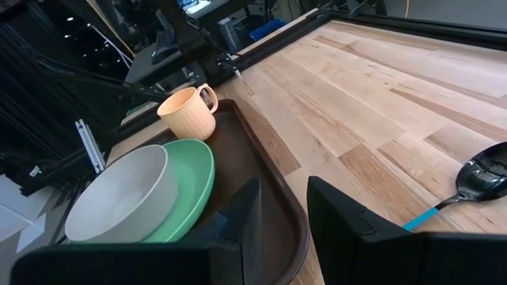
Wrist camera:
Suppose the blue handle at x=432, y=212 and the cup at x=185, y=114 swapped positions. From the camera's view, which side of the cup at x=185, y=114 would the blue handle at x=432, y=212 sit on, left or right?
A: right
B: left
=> B
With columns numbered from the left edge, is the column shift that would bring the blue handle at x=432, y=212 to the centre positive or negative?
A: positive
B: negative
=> B
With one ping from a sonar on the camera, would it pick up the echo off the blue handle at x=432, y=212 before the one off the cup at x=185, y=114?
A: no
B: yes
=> B
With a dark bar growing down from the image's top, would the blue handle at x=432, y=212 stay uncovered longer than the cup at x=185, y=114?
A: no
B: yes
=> B
